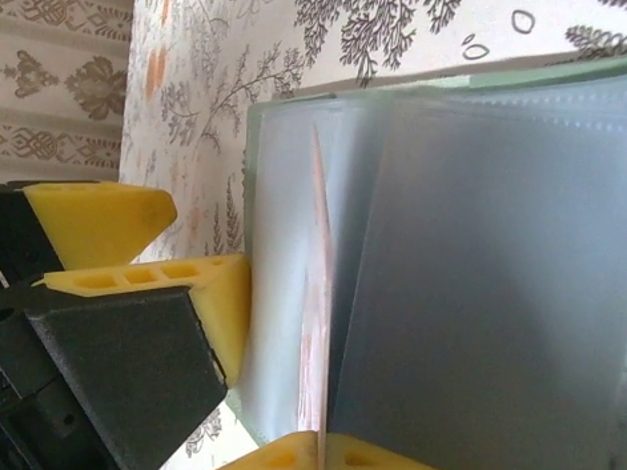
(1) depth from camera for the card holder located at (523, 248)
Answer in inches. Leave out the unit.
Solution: 3.1
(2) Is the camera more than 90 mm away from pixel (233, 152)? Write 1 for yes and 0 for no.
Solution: 1
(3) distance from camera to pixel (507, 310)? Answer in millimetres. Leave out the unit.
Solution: 80
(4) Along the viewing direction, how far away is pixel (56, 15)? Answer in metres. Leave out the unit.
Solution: 0.555
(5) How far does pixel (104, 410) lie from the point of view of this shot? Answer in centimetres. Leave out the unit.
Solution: 13.0
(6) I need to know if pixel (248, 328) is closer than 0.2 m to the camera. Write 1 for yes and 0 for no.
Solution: 1
